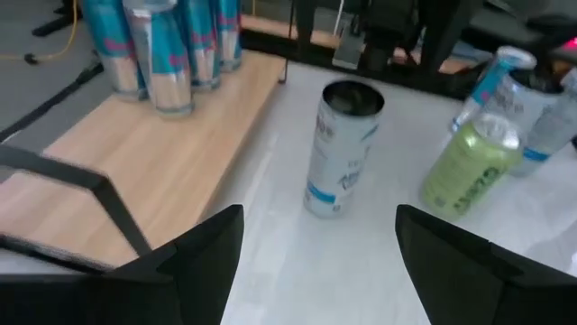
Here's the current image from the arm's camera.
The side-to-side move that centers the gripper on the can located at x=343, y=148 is 0.035 m to the right.
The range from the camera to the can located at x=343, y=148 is 0.257 m.
